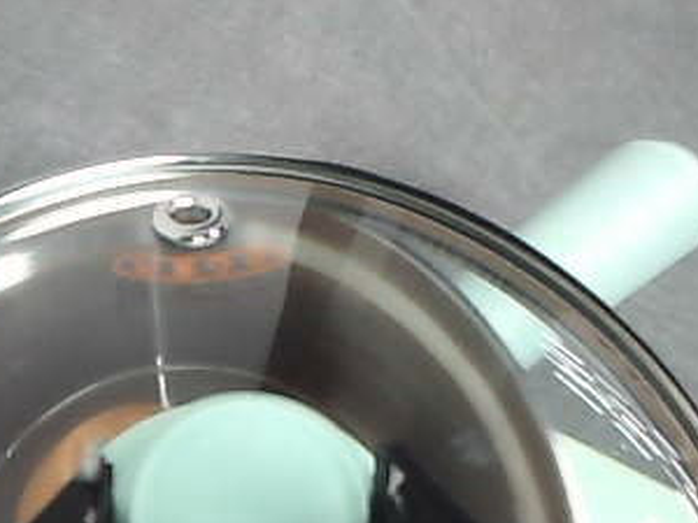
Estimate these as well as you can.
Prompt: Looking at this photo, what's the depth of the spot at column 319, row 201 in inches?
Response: 7.3 inches

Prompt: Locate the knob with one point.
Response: column 245, row 521

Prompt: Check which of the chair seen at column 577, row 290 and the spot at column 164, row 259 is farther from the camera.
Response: not in the image

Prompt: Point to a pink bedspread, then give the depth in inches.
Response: not found

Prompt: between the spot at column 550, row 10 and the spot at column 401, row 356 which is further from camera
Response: the spot at column 550, row 10

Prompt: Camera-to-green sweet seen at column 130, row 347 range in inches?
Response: not in the image

